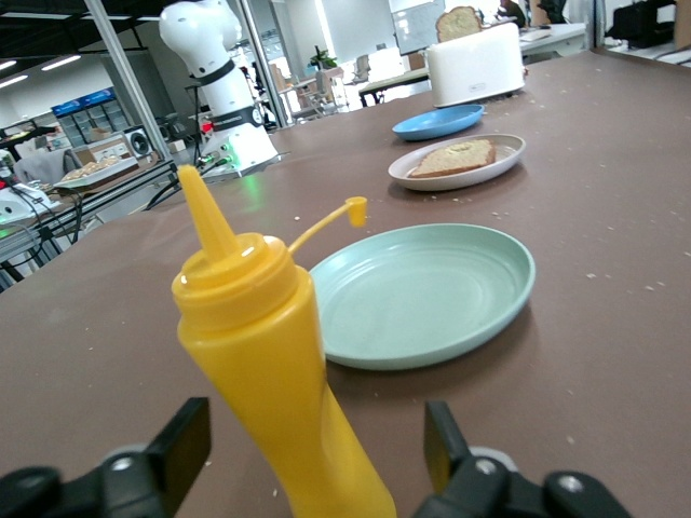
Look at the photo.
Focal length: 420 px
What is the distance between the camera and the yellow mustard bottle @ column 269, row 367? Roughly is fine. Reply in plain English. The yellow mustard bottle @ column 269, row 367 has a depth from the camera of 13 centimetres.
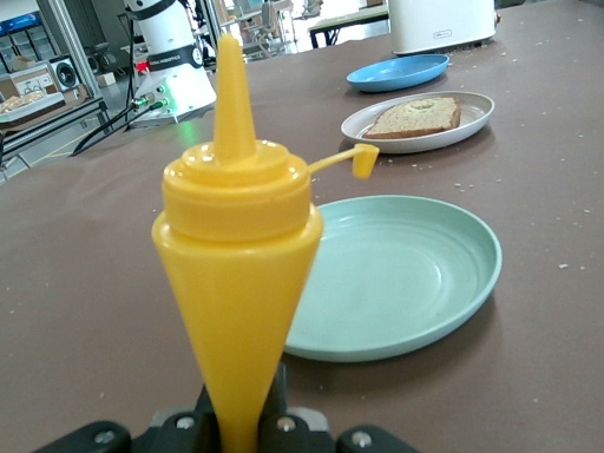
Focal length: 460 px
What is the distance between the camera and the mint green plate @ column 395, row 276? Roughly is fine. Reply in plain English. The mint green plate @ column 395, row 276 has a depth from the camera of 35 centimetres.
